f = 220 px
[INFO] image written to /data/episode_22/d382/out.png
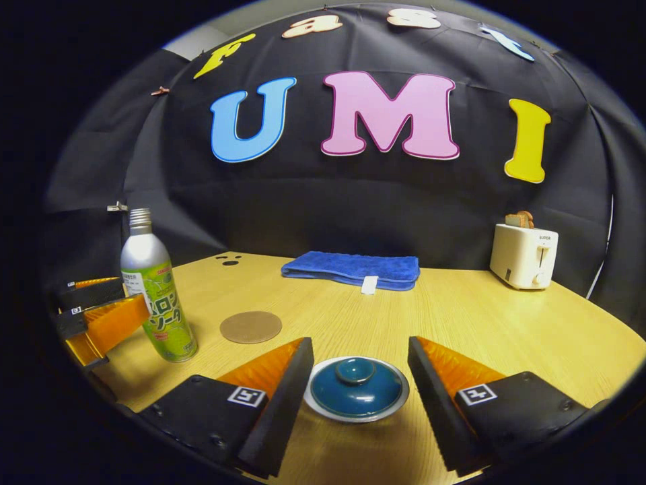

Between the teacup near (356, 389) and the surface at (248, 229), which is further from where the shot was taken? surface at (248, 229)
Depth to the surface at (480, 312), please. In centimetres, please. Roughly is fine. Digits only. 30
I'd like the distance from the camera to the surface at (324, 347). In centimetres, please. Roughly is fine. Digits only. 25
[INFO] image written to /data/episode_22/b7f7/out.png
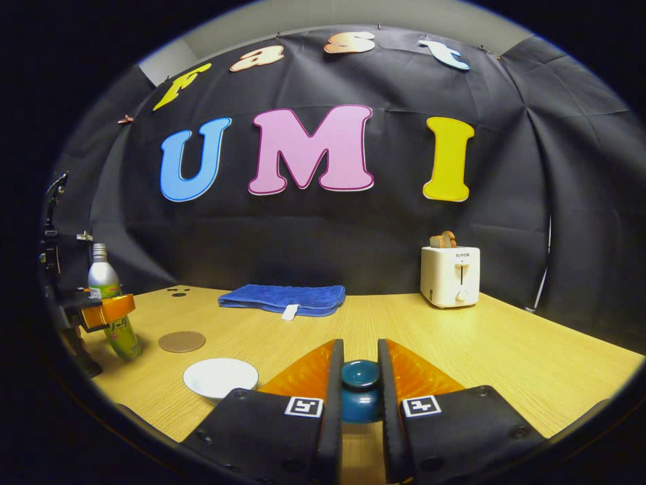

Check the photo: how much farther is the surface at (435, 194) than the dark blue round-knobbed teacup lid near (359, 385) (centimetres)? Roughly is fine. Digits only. 48
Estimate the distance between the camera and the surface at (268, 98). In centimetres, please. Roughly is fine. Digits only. 55
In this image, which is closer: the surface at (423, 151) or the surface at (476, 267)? surface at (476, 267)
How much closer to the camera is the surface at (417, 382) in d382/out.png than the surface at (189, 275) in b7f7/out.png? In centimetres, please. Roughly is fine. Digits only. 65
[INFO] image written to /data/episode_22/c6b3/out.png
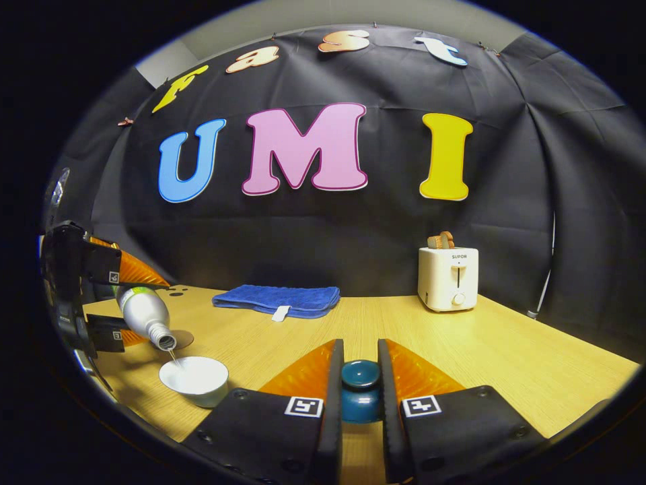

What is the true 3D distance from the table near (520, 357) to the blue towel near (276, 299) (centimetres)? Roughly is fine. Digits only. 59
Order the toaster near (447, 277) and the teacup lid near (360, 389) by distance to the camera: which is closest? teacup lid
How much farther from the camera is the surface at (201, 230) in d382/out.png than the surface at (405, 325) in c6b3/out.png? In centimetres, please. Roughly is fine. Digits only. 37
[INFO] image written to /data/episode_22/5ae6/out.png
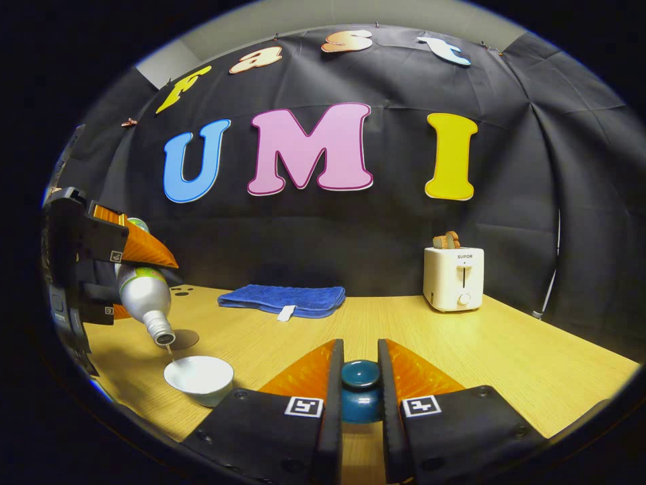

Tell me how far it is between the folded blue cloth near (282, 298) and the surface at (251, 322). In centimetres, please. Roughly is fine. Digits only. 16
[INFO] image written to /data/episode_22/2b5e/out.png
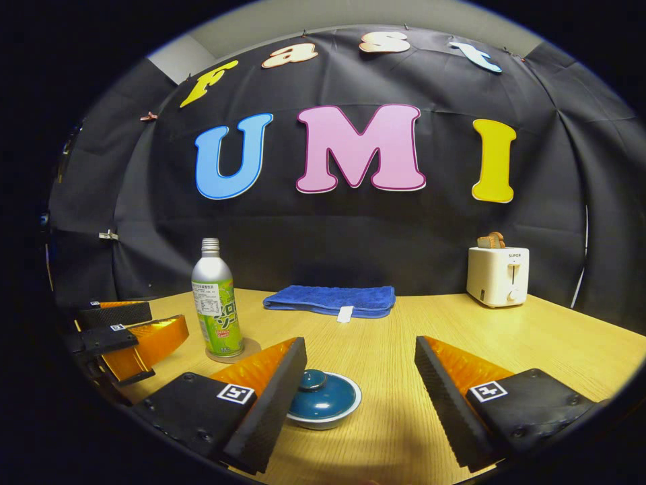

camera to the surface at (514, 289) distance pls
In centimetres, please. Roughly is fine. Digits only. 36
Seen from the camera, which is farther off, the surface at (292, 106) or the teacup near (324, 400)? surface at (292, 106)
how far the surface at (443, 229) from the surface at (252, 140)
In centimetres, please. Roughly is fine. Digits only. 68
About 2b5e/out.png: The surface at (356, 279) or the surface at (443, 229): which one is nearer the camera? surface at (443, 229)
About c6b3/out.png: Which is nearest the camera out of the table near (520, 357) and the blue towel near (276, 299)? table
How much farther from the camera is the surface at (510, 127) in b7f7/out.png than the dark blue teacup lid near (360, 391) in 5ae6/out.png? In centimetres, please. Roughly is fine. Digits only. 33
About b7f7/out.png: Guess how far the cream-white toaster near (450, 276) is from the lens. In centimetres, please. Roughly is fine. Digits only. 44
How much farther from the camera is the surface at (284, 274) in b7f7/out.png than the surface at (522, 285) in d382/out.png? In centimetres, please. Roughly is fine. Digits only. 36
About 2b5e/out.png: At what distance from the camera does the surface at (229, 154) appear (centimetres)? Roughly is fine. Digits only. 62
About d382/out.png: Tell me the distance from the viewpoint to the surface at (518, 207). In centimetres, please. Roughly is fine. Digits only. 45
